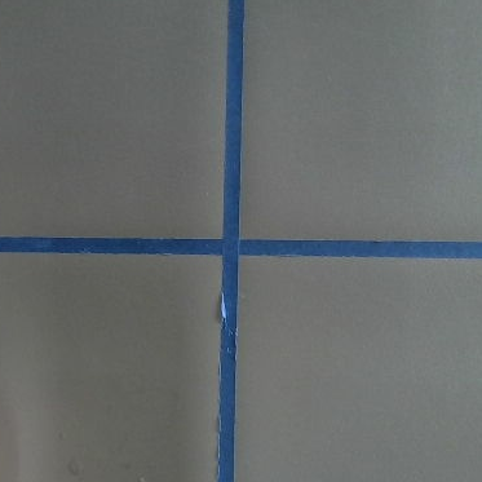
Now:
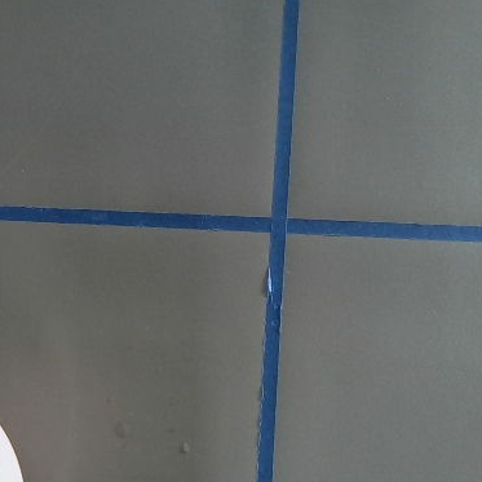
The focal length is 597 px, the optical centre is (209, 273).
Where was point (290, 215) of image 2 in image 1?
[242, 236]
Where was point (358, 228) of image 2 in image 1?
[314, 247]
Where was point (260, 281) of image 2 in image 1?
[213, 306]
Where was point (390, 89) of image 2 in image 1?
[343, 99]
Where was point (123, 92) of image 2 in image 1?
[62, 111]
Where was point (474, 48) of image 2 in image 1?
[431, 51]
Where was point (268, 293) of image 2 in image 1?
[222, 320]
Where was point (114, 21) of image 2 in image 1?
[49, 35]
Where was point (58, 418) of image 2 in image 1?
[9, 456]
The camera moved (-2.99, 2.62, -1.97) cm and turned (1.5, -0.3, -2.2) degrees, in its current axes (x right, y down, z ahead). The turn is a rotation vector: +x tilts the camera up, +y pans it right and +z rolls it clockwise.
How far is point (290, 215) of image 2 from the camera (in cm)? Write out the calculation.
In image 1: (242, 236)
Lens distortion: small
With the camera's turn undone = (242, 236) rotated by (-1.5, 0.3, 2.2) degrees = (246, 253)
Disparity in x = 246 − 290 = -44 px
Pixels from centre = 246 − 209 = 37 px
Depth = (focal length × move right − pixels from centre × move ahead) / disparity = (597 × (-2.99) − 37 × (-1.97)) / (-44) = (-1785.03 − (-72.89)) / (-44) = -1712.14 / (-44) = 38.9 cm
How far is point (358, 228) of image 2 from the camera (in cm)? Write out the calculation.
In image 1: (314, 247)
Lens distortion: small
With the camera's turn undone = (314, 247) rotated by (-1.5, 0.3, 2.2) degrees = (318, 267)
Disparity in x = 318 − 358 = -40 px
Pixels from centre = 318 − 209 = 109 px
Depth = (focal length × move right − pixels from centre × move ahead) / disparity = (597 × (-2.99) − 109 × (-1.97)) / (-40) = (-1785.03 − (-214.73)) / (-40) = -1570.3 / (-40) = 39.3 cm
